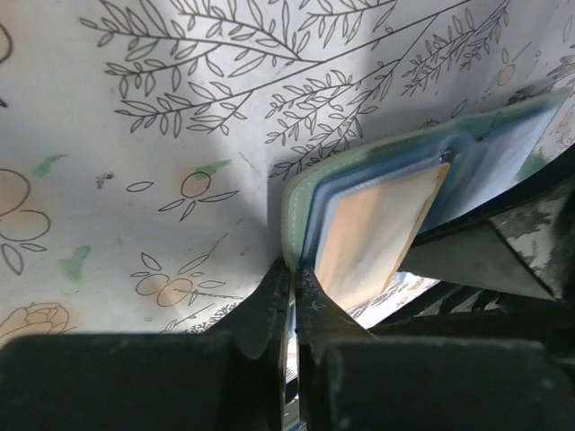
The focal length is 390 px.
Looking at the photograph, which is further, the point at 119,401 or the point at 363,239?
the point at 363,239

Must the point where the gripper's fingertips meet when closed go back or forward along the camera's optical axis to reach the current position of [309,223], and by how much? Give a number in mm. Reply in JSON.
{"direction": "back", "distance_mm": 19}

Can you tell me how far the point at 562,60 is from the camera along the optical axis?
0.172m

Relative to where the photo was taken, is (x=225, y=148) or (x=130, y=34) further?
(x=225, y=148)

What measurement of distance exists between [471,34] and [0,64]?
5.06 inches

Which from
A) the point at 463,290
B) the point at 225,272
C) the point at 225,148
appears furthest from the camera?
the point at 463,290

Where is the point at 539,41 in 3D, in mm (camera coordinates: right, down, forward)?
(101, -69, 151)

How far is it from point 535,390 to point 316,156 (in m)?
0.098

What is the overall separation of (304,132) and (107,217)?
0.188 ft

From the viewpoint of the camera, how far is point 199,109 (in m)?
0.090

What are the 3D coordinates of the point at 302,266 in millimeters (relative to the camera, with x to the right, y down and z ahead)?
(5, 18, 136)

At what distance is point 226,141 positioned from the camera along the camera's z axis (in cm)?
9.9

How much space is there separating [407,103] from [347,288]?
83 mm

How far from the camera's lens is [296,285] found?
120mm

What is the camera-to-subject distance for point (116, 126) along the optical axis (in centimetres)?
8.1

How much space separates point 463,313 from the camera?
132 millimetres

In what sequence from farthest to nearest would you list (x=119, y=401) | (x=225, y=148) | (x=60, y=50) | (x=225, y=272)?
(x=225, y=272)
(x=225, y=148)
(x=60, y=50)
(x=119, y=401)

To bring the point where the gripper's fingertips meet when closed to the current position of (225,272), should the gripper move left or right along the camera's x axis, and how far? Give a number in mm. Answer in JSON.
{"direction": "left", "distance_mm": 23}

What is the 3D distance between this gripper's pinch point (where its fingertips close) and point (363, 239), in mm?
31

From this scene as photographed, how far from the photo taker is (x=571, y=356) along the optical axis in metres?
0.095

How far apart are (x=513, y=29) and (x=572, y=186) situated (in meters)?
0.060

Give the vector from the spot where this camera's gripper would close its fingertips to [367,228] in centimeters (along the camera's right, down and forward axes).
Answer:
(2.9, -1.5, -0.1)

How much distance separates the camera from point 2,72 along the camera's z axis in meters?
0.065

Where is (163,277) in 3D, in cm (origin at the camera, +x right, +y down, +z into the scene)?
(-3.8, 1.9, 11.9)

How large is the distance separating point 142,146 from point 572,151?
0.467ft

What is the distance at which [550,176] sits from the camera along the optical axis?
137mm

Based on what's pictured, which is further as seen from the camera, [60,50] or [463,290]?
[463,290]
